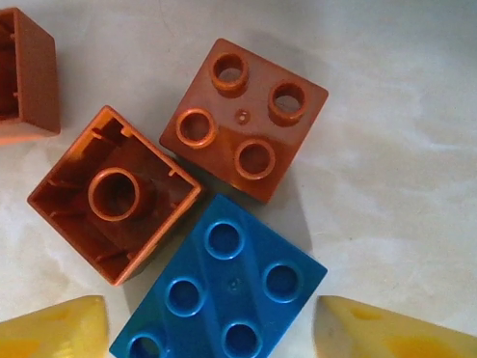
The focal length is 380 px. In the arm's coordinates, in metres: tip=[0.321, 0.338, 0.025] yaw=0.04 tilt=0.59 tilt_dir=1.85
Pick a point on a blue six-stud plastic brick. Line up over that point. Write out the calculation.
Blue six-stud plastic brick: at (224, 298)
Going straight down, the gripper lands at: (211, 315)
Offset right in the picture ~ 0.003 m
Offset up in the picture ~ 0.005 m
Picture right, in the arm's axes = (cos(yaw), sin(yaw)) = (cos(0.04), sin(0.04)) = (0.999, 0.040)
Picture up, in the arm's axes = (-sin(yaw), cos(yaw)) = (-0.040, 0.999)
Move = offset right * picture right + offset up * picture up = 0.003 * (0.999, 0.040) + 0.005 * (-0.040, 0.999) = (0.003, 0.005) m
Goal = tip + move = (0.321, 0.338) + (0.003, 0.005) = (0.324, 0.343) m
Distance to move = sqrt(0.003**2 + 0.005**2) = 0.006 m
Lined up before moving (within 0.02 m)? 0.006 < 0.02, so yes
